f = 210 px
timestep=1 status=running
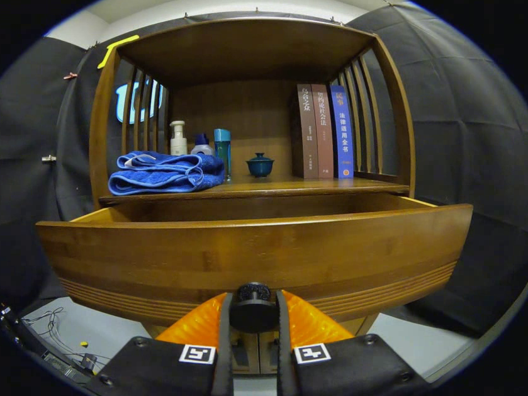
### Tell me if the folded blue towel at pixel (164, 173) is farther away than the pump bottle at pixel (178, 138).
No

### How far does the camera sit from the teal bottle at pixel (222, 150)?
18.7 in

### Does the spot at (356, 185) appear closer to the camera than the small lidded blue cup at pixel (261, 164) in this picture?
Yes

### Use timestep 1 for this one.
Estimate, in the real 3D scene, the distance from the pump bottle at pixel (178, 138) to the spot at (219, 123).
6.4 in

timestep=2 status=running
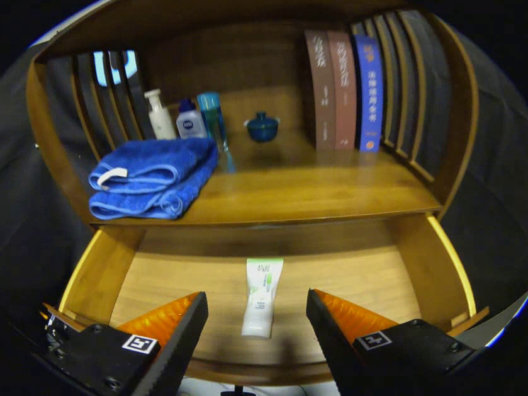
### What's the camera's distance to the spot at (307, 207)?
9.3 in

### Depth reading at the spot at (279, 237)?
13.8 in

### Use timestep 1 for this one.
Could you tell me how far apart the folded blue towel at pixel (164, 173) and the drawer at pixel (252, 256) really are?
8.9 in

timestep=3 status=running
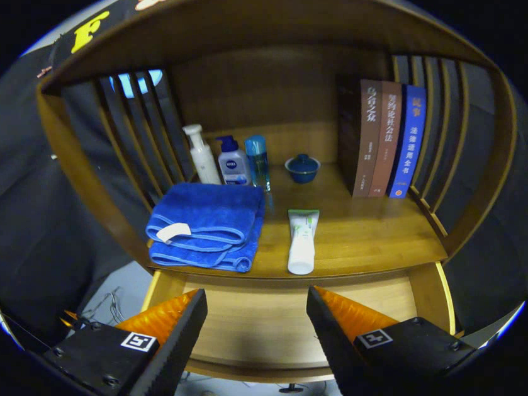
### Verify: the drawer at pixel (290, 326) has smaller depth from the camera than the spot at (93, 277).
Yes

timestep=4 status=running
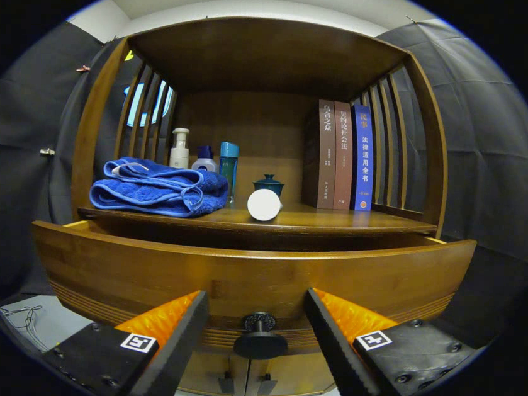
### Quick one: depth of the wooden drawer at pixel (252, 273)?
5.5 in

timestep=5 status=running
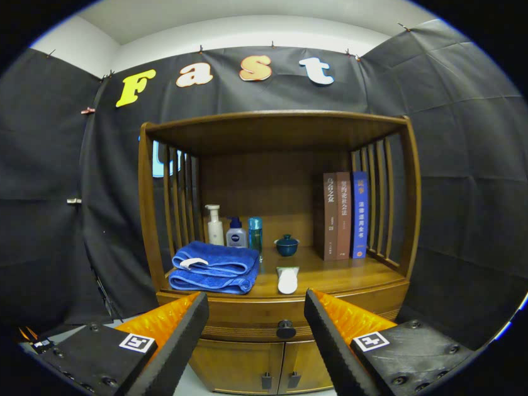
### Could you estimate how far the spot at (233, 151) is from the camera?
24.6 in

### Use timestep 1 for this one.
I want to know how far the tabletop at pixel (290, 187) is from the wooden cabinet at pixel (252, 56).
16.3 in

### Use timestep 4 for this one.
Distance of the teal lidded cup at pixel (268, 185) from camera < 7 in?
No

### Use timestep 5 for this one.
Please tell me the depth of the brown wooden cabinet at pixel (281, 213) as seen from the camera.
27.0 in

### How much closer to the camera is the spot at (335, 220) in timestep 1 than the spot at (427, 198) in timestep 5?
23.6 in

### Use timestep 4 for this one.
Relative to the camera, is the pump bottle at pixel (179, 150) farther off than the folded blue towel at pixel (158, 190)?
Yes

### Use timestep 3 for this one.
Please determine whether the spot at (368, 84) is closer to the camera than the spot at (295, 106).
Yes

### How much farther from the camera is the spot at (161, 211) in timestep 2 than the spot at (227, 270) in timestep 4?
3.9 in

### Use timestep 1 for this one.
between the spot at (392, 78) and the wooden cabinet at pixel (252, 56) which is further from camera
The wooden cabinet at pixel (252, 56)

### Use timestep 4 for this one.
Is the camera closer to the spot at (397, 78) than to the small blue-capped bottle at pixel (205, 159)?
No

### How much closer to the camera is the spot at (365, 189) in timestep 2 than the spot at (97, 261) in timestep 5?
25.4 in

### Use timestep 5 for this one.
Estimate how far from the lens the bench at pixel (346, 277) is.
16.0 in

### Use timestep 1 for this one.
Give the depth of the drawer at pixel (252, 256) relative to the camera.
5.4 in

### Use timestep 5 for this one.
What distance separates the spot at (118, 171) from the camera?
38.2 in

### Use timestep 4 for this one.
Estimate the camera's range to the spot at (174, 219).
8.4 in

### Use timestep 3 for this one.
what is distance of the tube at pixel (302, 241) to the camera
12.0 in

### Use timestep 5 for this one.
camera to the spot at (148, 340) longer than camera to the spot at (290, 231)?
No

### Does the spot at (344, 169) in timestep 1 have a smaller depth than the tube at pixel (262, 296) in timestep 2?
No

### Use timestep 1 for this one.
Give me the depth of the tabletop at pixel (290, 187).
11.6 in

